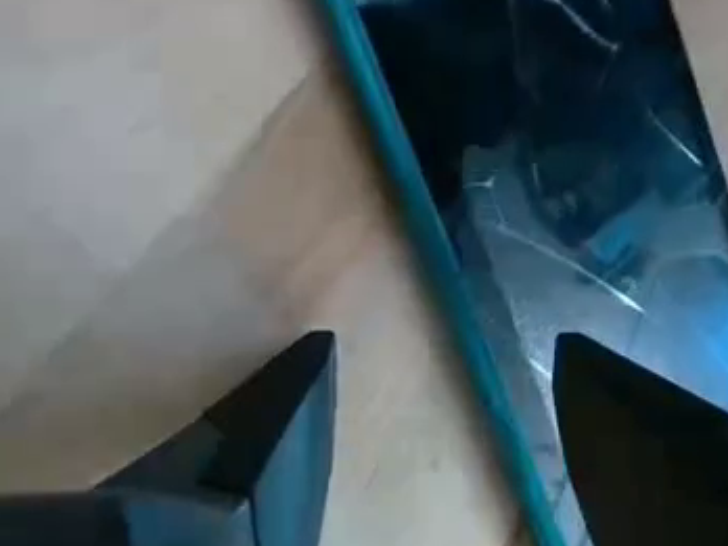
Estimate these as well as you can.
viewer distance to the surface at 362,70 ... 12.2 centimeters
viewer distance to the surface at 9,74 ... 9.1 centimeters
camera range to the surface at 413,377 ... 12.7 centimeters
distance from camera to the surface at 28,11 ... 9.3 centimeters
